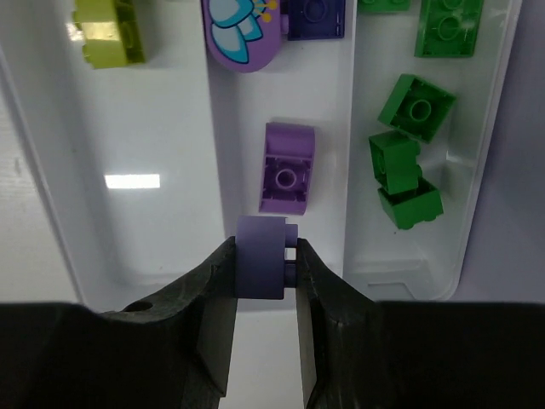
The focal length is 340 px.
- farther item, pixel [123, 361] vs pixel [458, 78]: pixel [458, 78]
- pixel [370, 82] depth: 8.5 in
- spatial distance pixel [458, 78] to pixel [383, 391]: 9.3 in
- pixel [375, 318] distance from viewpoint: 1.3 in
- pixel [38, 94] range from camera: 7.5 in
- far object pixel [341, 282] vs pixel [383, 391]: pixel [341, 282]
